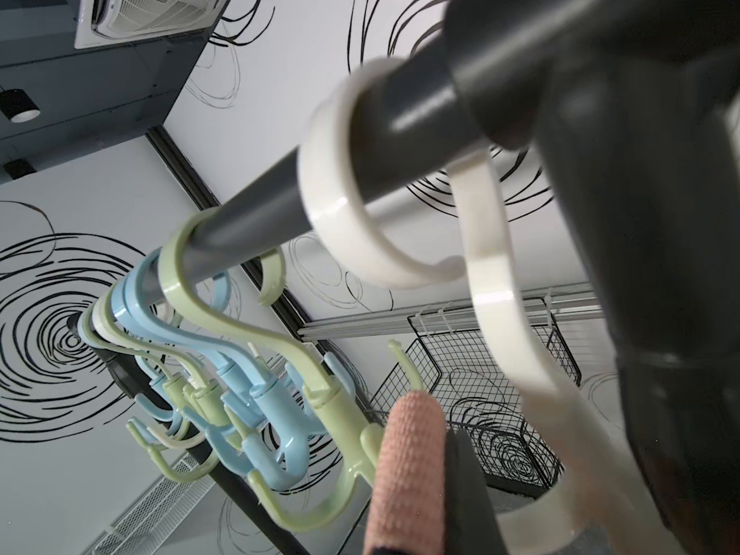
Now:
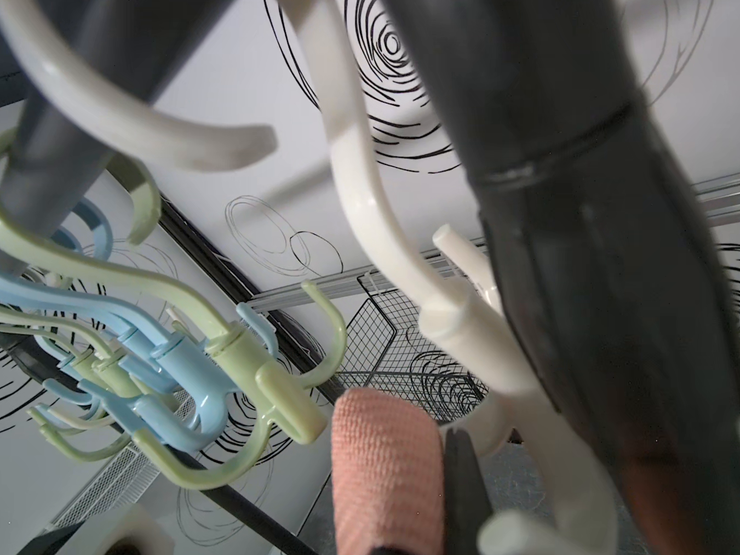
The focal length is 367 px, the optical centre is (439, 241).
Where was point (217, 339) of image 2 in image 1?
[319, 392]
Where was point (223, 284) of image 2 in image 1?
[280, 311]
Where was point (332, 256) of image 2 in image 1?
[384, 294]
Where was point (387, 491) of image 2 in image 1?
moved
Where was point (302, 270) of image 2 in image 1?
[353, 304]
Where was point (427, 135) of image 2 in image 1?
hidden
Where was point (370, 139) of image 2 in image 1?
[515, 270]
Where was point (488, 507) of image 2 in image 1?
on the gripper
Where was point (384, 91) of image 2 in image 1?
hidden
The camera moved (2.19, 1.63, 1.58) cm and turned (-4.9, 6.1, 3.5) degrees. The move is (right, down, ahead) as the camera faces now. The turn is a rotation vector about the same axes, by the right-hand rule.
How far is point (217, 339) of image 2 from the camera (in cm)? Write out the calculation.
Same point in image 1: (319, 392)
Lens distortion: small, but non-square pixels can throw off triangulation
Depth by eye ≈ 14.1 cm
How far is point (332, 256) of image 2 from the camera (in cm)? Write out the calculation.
Same point in image 1: (384, 294)
Lens distortion: small
Corrected for the turn = (384, 294) rotated by (4.9, -6.1, -3.5) degrees = (346, 268)
Disparity in x = 346 - 332 = 14 px
Pixels from centre = 346 - 439 = -93 px
Depth = (focal length · move right - pixels from centre · move ahead) / disparity = (367 · 2.19 - (-93) · 1.58) / 14 = (803.73 - (-146.94)) / 14 = 950.67 / 14 = 67.9 cm
